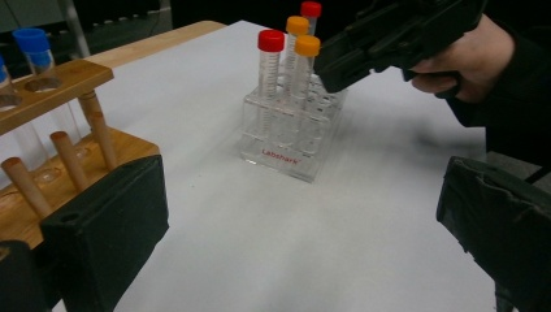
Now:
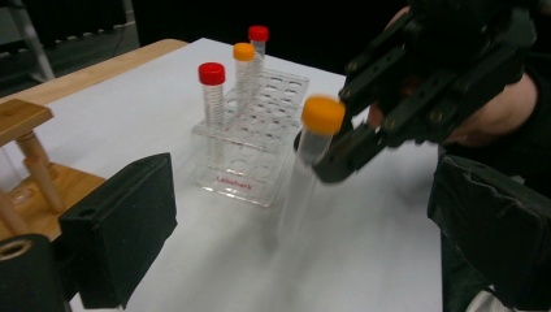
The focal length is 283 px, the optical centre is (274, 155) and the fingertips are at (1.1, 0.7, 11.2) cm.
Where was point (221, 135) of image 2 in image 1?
[272, 106]
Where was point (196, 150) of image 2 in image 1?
[245, 120]
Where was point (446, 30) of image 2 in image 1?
out of view
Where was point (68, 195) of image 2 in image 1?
[122, 156]
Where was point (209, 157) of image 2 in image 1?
[257, 129]
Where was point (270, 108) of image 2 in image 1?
[320, 85]
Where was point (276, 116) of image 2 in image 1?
[326, 92]
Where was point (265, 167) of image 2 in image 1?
[313, 141]
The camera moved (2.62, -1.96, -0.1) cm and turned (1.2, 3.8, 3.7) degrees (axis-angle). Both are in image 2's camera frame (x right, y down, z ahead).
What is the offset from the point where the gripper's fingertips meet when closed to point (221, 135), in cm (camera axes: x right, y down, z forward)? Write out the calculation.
In image 1: (272, 106)
Lens distortion: small
With the camera's turn undone = (272, 106) rotated by (-1.2, -3.8, -3.7) degrees = (250, 113)
Parallax in x = 250 - 221 = 29 px
Pixels from centre = 250 - 274 = -24 px
Depth = (focal length * move right - pixels from centre * move ahead) / parallax = (283 * 2.62 - (-24) * (-0.1)) / 29 = (741.46 - 2.4) / 29 = 739.06 / 29 = 25.5 cm
Right of the camera = (x - centre x) * depth / focal length = (221 - 274) * 25.5 / 283 = -4.8 cm
Down from the camera = (y - centre y) * depth / focal length = (135 - 155) * 25.5 / 283 = -1.8 cm
From the fingertips = (right, down, depth) - fingertips = (-4.8, -1.8, 25.5) - (1.1, 0.7, 11.2) = (-5.9, -2.5, 14.3) cm
Between the fingers? no
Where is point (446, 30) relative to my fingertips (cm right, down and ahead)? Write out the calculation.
In image 1: out of view, so can't triangulate
Depth ≈ 16.4 cm
Right of the camera ≈ 10.1 cm
Down from the camera ≈ -7.4 cm
From the fingertips = (right, down, depth) - fingertips = (10.1, -7.4, 16.4) - (1.1, 0.7, 11.2) = (9.0, -8.1, 5.2) cm
Between the fingers? no
